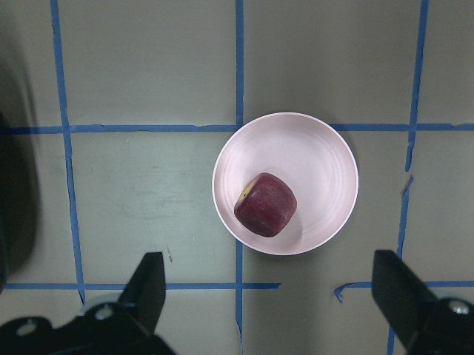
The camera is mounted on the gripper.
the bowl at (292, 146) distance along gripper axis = 33.0 cm.
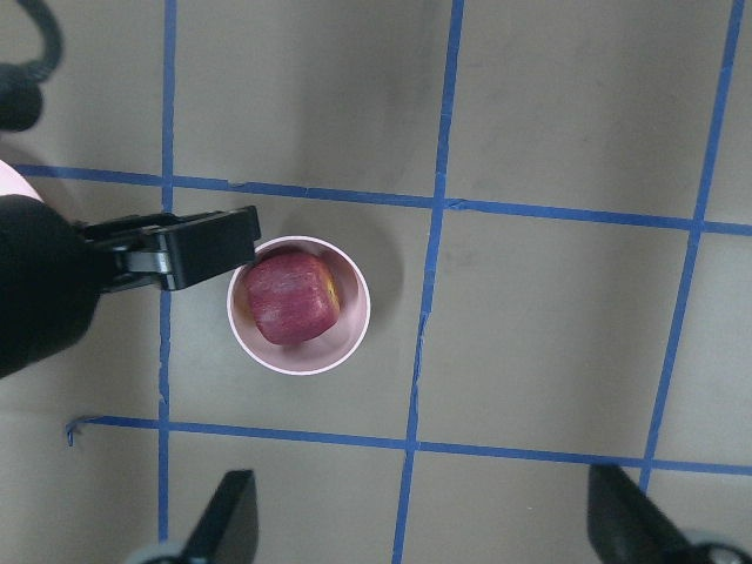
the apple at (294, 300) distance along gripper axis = 28.7 cm.
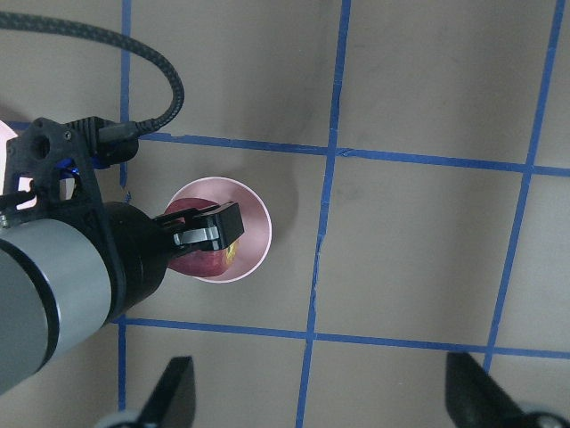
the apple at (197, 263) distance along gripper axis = 21.4 cm.
